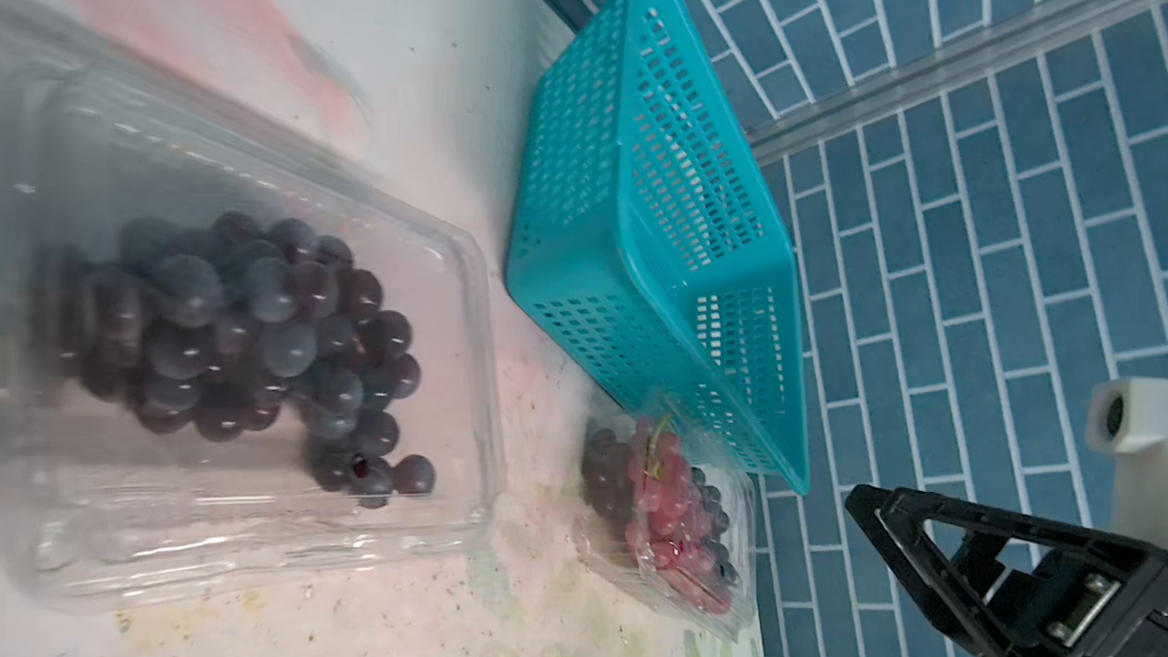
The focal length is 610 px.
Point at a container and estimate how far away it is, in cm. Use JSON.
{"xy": [129, 514], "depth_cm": 20.8}
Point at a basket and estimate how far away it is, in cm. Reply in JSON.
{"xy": [682, 202], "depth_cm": 57.5}
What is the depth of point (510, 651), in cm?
35.0
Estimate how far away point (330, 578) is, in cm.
26.5
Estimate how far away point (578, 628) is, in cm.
40.9
